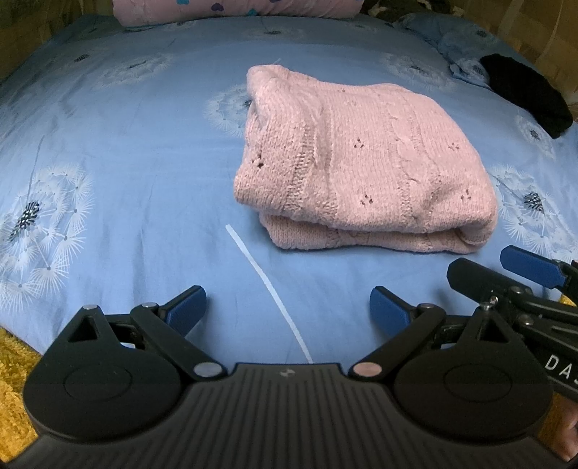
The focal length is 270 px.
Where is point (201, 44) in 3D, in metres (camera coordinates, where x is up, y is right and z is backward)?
(0.430, -0.210, -0.506)

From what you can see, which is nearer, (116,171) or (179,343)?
(179,343)

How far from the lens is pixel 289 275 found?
0.17 m

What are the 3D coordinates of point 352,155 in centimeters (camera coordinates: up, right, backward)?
(4.6, 4.0, -16.7)

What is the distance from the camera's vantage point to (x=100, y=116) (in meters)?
0.31

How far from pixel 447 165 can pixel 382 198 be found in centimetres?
5.8

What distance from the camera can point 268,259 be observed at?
0.17 meters

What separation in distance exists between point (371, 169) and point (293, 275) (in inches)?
3.24

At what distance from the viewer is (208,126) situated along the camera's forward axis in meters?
0.28

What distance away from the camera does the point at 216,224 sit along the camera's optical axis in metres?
0.19

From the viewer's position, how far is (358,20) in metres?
0.79

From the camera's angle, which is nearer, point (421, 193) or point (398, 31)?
point (421, 193)

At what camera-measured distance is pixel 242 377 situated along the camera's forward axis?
0.06m

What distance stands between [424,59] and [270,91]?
0.64 meters

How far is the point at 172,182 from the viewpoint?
0.21 m

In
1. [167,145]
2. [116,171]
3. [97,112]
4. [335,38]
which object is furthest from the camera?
[335,38]

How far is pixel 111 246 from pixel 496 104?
0.72 m

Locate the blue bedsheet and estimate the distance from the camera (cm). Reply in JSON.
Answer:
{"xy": [126, 152], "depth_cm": 24.8}
